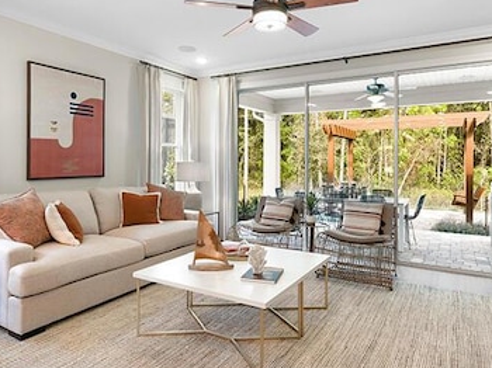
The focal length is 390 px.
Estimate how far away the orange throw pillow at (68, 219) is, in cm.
347.9
